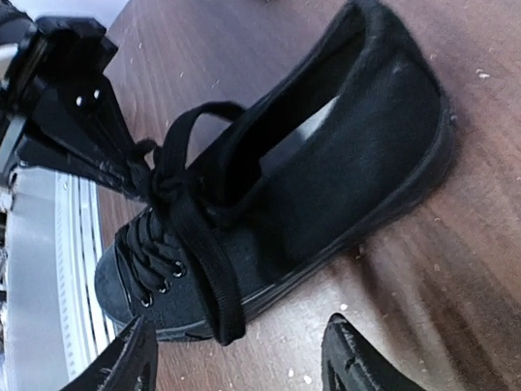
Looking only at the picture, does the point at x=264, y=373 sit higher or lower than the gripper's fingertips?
lower

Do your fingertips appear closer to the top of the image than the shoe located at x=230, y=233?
no

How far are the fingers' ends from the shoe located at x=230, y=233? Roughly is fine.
54 millimetres

